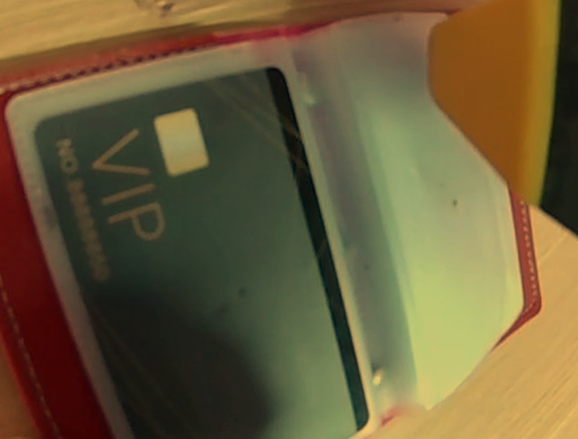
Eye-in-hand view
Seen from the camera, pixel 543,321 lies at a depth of 190 mm.
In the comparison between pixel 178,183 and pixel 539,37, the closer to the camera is pixel 539,37.
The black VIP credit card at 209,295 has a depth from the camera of 102 mm.
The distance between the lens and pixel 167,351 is 98 mm.
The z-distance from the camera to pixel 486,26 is 82 mm.
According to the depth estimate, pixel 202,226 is 102 mm from the camera.
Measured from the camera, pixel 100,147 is 92 mm away.
